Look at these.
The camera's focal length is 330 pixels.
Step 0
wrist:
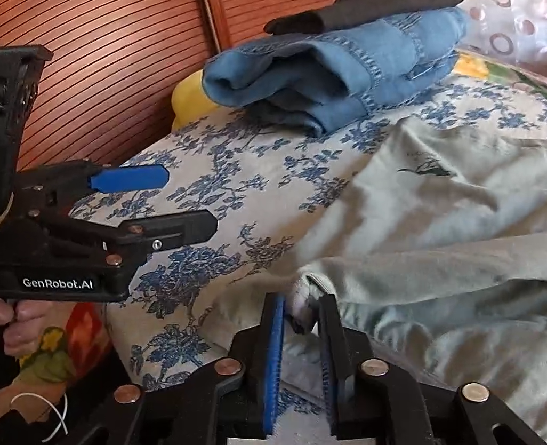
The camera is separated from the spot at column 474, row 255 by 5 inches.
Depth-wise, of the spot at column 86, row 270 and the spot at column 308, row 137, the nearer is the spot at column 86, row 270.
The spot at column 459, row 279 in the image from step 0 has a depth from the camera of 5 inches.
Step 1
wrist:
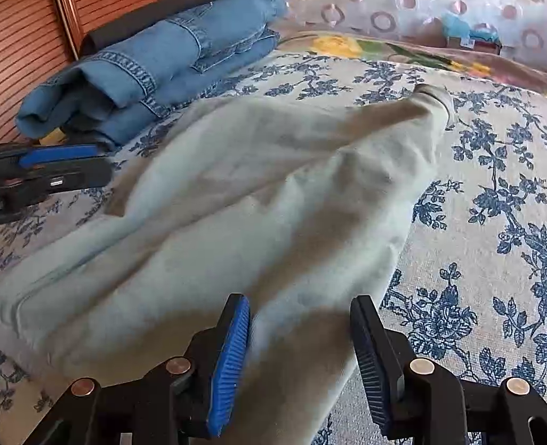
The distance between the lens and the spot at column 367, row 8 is 65 inches.
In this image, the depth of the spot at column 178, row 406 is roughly 3 inches.
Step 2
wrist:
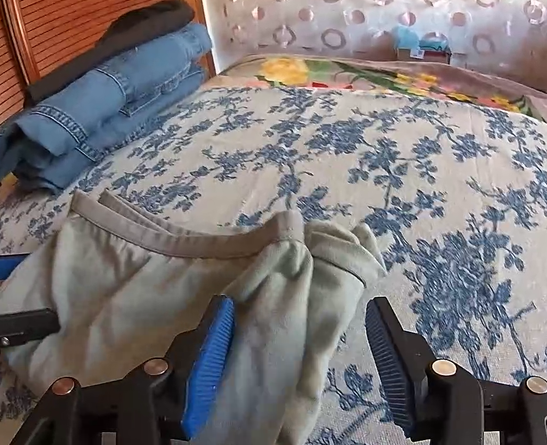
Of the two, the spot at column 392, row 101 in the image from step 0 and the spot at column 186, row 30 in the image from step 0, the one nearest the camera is the spot at column 392, row 101 in the image from step 0.
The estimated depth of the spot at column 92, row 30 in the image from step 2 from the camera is 31 inches.
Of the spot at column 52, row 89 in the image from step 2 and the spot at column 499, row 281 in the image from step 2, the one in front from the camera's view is the spot at column 499, row 281 in the image from step 2.
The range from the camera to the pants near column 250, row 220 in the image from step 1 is 6 inches.
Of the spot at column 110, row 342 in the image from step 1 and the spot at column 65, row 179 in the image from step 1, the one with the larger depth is the spot at column 65, row 179 in the image from step 1.
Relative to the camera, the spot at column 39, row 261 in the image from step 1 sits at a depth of 6 inches.
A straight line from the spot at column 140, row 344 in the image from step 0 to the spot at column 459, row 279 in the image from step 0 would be 7 inches long.
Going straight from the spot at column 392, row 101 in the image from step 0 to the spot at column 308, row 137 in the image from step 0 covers 4 inches.
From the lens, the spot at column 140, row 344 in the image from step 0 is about 7 inches away.
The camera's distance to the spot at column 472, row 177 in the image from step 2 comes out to 9 inches.
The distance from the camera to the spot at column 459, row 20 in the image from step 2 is 55 inches.
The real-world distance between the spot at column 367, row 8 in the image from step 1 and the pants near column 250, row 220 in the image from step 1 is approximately 81 inches.
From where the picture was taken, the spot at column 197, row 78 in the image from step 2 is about 16 inches away.
